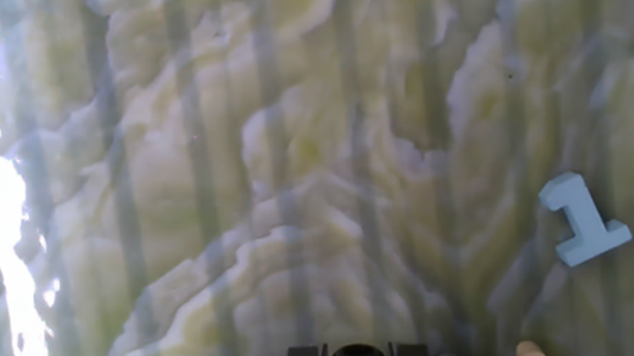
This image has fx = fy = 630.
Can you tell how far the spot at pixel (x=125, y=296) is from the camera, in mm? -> 331 millimeters
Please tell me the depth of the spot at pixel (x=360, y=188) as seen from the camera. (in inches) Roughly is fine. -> 12 inches
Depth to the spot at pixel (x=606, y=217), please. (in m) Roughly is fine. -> 0.31 meters
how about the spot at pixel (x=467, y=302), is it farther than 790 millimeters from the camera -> No
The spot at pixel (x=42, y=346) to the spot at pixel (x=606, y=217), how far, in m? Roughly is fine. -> 0.30 meters
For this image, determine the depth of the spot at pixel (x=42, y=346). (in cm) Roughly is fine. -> 34 centimeters
